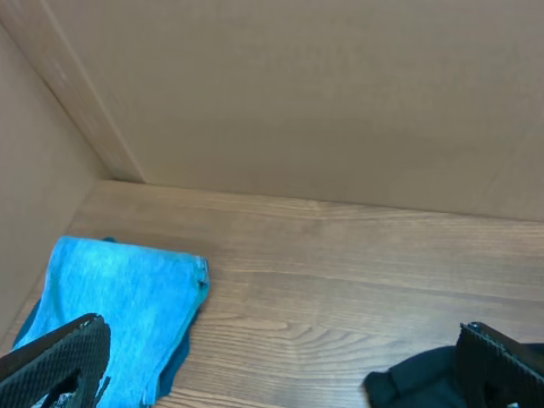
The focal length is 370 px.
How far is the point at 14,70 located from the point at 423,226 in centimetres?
74.7

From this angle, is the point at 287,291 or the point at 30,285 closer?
the point at 287,291

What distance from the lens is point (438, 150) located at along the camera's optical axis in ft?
1.906

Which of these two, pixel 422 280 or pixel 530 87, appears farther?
pixel 422 280

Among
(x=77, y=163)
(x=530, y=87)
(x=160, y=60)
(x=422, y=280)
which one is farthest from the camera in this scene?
(x=77, y=163)

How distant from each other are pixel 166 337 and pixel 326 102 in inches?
16.26

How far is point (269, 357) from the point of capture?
577 millimetres

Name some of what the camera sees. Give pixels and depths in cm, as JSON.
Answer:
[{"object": "cardboard wall", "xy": [317, 102], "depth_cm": 54.8}, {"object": "folded light blue garment", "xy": [126, 300], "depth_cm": 56.1}]

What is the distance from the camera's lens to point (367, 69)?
1.604ft

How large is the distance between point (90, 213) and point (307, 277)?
0.475m

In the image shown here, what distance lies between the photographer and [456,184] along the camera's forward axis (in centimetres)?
63.6

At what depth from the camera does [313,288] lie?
638mm

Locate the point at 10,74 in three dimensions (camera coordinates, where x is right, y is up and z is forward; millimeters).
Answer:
(-410, 204, 590)

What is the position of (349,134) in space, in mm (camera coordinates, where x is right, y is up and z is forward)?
(125, 112, 587)

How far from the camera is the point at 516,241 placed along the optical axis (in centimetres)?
65.2

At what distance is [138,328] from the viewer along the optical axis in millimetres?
542

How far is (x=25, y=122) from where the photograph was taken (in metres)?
0.629

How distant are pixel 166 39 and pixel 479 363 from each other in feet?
1.750
